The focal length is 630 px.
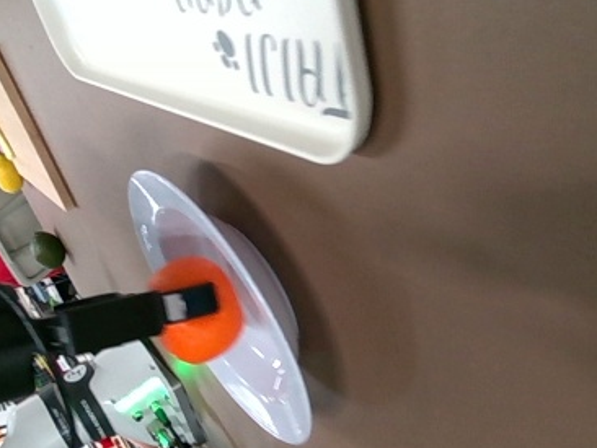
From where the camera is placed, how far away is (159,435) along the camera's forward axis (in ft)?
3.082

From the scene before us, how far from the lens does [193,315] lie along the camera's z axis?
0.397m

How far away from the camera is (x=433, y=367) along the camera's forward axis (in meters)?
0.300

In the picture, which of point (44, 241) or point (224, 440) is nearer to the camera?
point (224, 440)

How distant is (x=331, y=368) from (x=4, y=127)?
840mm

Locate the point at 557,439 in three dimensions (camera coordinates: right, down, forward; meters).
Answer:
(0.102, 0.085, 0.247)

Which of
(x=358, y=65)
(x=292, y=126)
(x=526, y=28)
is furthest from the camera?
(x=292, y=126)

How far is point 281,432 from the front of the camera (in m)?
0.444

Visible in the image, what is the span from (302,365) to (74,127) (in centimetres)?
39.5

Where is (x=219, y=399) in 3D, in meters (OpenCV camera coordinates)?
(-0.097, 0.216, 0.753)

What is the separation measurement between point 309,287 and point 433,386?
0.098m

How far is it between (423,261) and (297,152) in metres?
0.071

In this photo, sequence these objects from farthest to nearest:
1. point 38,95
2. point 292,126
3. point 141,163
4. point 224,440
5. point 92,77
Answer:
point 224,440
point 38,95
point 141,163
point 92,77
point 292,126

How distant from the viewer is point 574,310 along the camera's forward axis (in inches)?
8.24

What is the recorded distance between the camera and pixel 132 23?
390 millimetres

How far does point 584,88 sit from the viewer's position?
0.172 m

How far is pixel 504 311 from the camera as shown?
23.8 centimetres

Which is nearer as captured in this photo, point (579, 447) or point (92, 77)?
point (579, 447)

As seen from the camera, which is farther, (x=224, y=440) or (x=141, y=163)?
(x=224, y=440)

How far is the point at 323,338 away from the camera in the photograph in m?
0.390

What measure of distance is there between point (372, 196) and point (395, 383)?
0.119 meters

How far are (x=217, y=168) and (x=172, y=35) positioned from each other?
8.6 centimetres

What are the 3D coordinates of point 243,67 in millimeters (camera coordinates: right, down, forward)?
(-26, -73, 306)
